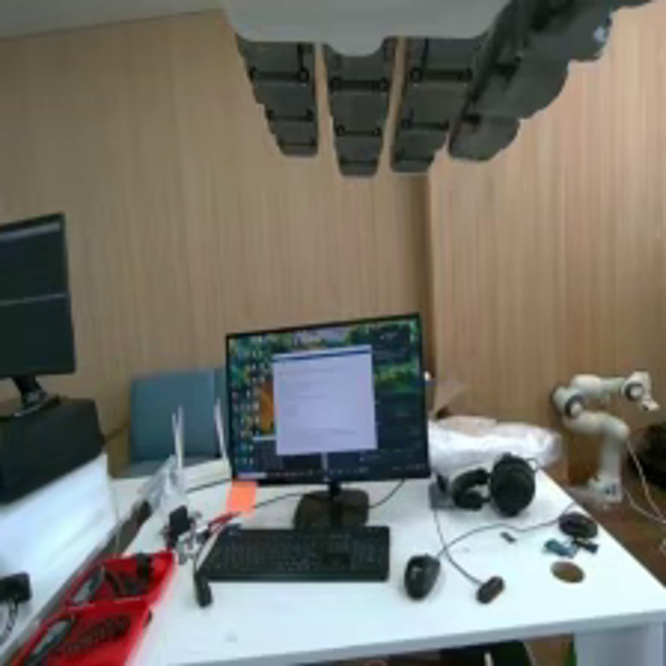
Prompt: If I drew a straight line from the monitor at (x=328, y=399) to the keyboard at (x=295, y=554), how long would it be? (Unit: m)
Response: I'd say 0.304 m.

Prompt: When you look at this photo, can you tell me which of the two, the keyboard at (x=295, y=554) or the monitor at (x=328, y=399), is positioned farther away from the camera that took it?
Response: The monitor is farther.

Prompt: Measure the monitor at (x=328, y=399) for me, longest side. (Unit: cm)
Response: I'd put the monitor at (x=328, y=399) at 53.0 cm.

